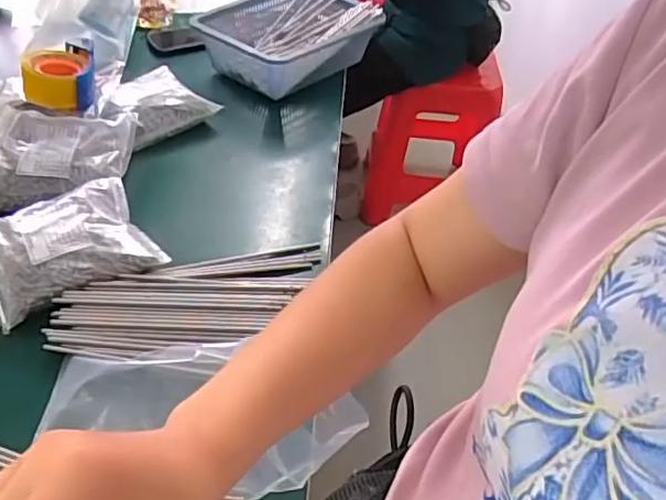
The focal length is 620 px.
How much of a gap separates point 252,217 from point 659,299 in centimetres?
65.6

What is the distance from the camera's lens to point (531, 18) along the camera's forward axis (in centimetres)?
164.7

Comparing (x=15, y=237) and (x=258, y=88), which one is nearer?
(x=15, y=237)

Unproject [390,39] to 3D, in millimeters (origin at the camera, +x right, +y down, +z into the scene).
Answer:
(138, -513, 1515)

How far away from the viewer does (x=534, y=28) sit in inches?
65.35

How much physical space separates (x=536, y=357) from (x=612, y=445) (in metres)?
0.044

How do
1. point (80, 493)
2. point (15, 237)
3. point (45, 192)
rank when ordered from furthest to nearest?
point (45, 192) → point (15, 237) → point (80, 493)

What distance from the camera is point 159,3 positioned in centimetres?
121.3

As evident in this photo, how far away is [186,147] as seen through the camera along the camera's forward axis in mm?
922

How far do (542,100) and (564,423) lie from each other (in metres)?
0.153

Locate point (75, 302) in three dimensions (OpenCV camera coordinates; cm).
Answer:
(-28.1, 5.7, 66.6)

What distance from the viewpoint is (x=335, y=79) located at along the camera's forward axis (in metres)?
1.083

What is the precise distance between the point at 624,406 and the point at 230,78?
963 millimetres

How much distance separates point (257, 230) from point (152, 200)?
0.150m

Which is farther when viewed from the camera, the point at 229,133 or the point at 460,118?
the point at 460,118

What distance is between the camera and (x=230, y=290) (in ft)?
2.278

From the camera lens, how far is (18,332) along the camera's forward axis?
649 mm

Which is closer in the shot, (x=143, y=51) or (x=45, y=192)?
(x=45, y=192)

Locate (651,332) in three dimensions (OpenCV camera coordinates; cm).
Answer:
(10.7, 2.8, 21.1)

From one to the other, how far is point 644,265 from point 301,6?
41.18 inches

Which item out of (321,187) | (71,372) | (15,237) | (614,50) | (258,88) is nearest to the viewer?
(614,50)

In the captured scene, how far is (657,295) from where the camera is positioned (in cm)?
21.2

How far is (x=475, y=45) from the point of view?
64.06 inches
